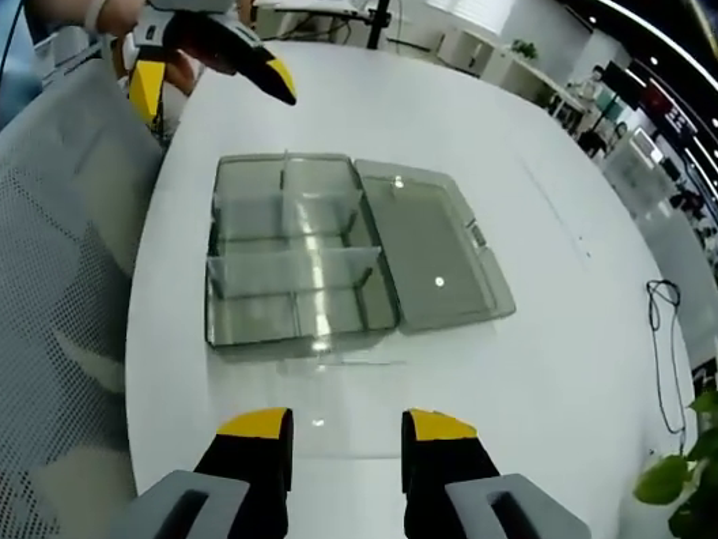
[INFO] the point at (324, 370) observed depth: 19 centimeters
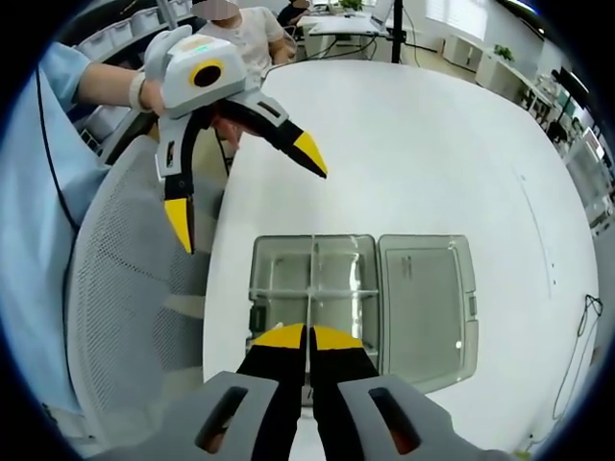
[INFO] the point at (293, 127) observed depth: 18 centimeters
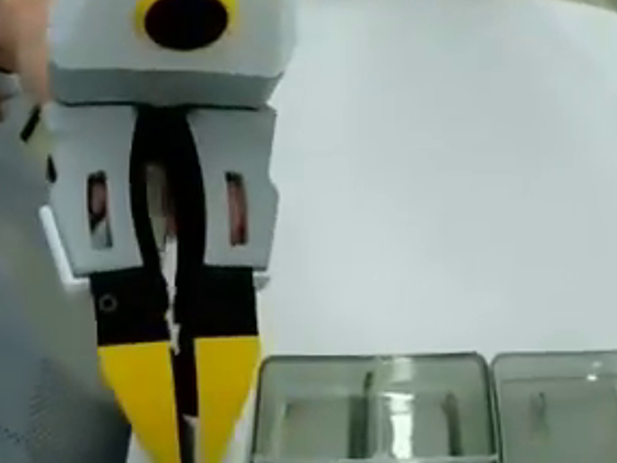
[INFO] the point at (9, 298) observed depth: 23 centimeters
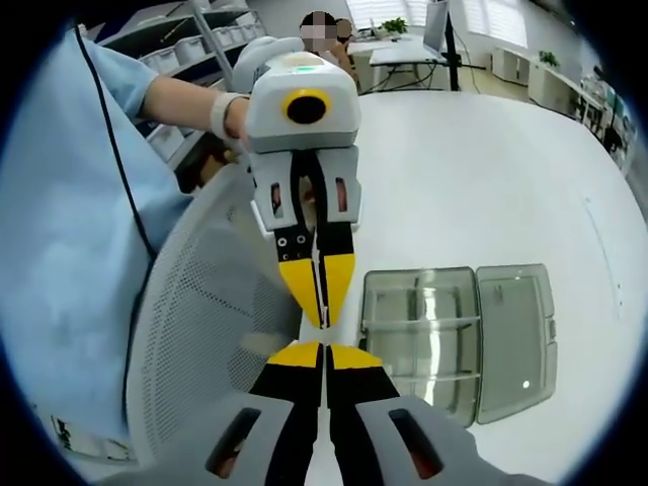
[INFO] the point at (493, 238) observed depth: 23 centimeters
